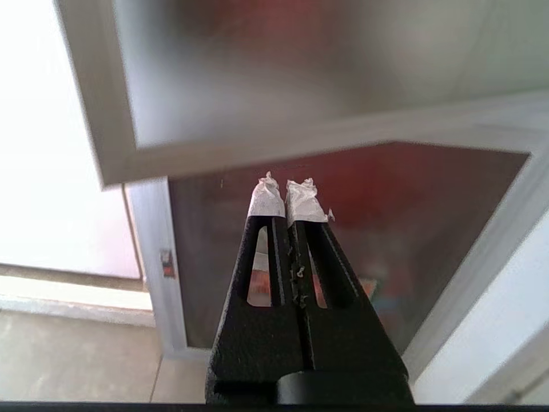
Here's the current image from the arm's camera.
Prompt: Tell me the distance from the viewpoint to point column 249, row 28.
Response: It's roughly 11.0 inches from the lens.

Prompt: Tell me the distance from the viewpoint to point column 465, row 87.
Response: It's roughly 16.2 inches from the lens.

Prompt: Tell me the distance from the viewpoint to point column 64, row 230.
Response: It's roughly 41.0 inches from the lens.

